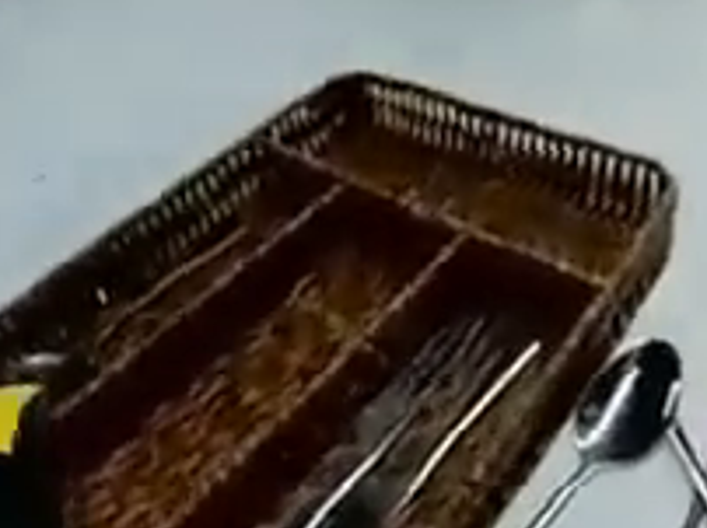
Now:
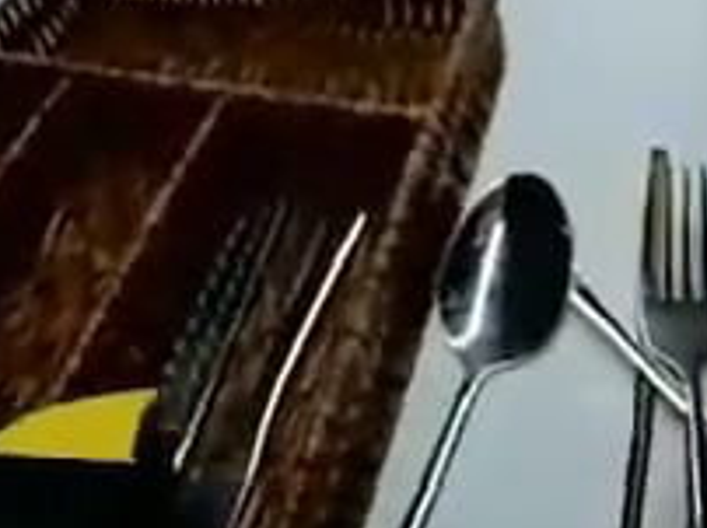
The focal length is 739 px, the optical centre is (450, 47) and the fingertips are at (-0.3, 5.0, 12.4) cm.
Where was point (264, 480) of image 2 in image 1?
[425, 493]
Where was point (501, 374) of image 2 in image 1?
[605, 470]
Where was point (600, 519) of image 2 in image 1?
out of view
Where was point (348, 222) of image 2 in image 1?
[526, 345]
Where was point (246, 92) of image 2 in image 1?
[477, 234]
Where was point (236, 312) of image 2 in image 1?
[429, 385]
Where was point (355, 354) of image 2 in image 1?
[511, 430]
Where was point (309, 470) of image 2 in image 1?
[469, 488]
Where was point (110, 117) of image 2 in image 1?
[367, 222]
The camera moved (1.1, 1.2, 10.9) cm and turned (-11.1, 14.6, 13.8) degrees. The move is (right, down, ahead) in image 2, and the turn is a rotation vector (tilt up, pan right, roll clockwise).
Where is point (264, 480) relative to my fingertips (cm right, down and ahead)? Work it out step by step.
Match in image 1: (425, 493)
Lens distortion: too large to triangulate
Estimated depth ≈ 19.4 cm
Right of the camera ≈ -5.7 cm
Down from the camera ≈ 13.3 cm
Offset = (right, down, depth) - fingertips = (-5.7, 13.3, 19.4) - (-0.3, 5.0, 12.4) = (-5.4, 8.3, 7.0) cm
Between the fingers? no
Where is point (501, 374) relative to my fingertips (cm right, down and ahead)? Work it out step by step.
Match in image 1: (605, 470)
Lens distortion: too large to triangulate
Estimated depth ≈ 22.1 cm
Right of the camera ≈ 1.6 cm
Down from the camera ≈ 10.5 cm
Offset = (right, down, depth) - fingertips = (1.6, 10.5, 22.1) - (-0.3, 5.0, 12.4) = (1.9, 5.5, 9.7) cm
Between the fingers? no
